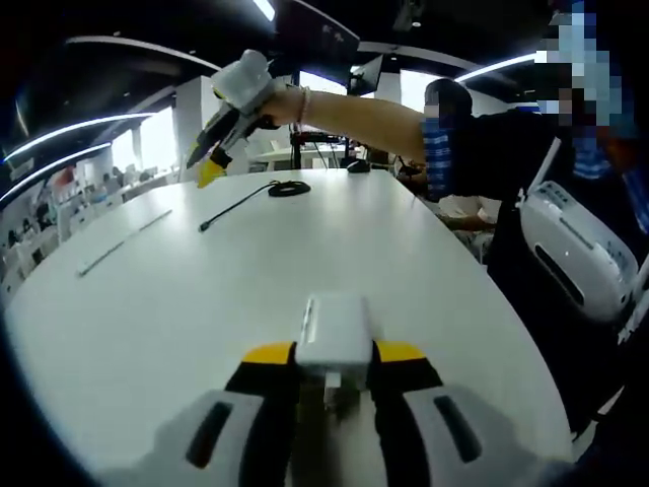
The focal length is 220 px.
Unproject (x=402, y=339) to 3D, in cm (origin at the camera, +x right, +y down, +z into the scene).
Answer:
(4.7, 6.3, 12.4)

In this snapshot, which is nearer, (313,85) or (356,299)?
(356,299)

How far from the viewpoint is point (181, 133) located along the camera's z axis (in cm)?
331.9

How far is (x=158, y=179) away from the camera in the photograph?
218.6 cm

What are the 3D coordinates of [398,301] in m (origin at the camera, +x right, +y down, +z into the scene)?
(0.053, 0.046, 0.156)

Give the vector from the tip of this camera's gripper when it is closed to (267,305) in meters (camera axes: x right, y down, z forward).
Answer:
(-0.046, -0.002, 0.032)

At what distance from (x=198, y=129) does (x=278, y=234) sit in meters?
4.60

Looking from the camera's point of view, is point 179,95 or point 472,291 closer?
point 472,291

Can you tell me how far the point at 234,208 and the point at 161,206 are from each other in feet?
1.06

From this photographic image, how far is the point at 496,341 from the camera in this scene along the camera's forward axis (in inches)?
4.14

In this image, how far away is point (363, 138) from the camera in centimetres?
31.0

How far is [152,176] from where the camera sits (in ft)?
7.26

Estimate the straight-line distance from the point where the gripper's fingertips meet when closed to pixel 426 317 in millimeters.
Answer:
75

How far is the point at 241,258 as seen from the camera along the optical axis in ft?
0.73

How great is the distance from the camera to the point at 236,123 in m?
0.25

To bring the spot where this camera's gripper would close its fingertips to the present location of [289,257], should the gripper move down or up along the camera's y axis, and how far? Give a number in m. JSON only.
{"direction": "up", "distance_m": 0.036}

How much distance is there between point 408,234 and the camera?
261 mm

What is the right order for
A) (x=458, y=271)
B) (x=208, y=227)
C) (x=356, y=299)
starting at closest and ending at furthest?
1. (x=356, y=299)
2. (x=458, y=271)
3. (x=208, y=227)

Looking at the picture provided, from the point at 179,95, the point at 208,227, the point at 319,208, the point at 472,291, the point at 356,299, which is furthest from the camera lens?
the point at 179,95

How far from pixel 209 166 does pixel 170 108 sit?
605.1 centimetres

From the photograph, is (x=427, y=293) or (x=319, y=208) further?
(x=319, y=208)

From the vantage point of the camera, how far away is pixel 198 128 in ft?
10.77

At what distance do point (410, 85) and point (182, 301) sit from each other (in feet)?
18.04

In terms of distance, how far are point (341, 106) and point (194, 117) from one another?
4.67m

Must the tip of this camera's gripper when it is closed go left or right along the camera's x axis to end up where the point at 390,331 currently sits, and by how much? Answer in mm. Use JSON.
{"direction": "right", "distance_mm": 44}

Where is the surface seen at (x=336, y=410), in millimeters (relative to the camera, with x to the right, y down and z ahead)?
(3, 84, 84)

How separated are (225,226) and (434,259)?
0.29 m
